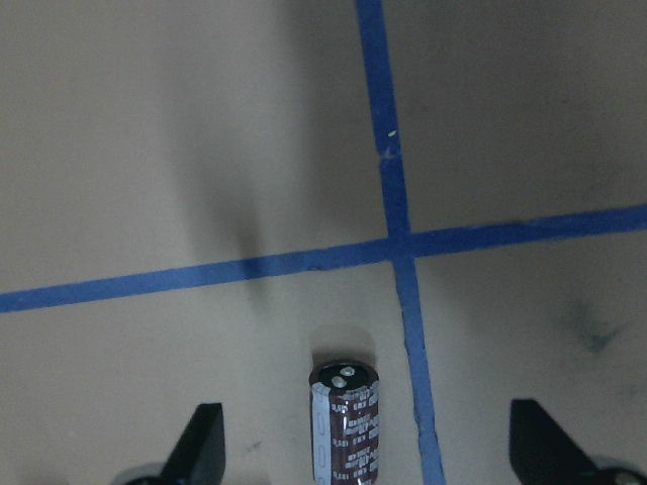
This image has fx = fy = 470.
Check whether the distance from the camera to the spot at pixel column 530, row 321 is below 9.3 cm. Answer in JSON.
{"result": false}
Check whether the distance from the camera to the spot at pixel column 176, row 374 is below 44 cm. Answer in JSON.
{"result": true}
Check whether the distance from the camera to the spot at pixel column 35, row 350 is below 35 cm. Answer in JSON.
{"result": true}
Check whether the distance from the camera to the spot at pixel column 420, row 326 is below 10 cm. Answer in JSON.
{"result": false}
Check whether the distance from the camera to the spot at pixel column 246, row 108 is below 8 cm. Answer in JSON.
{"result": false}
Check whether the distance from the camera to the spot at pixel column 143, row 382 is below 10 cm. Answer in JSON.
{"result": false}
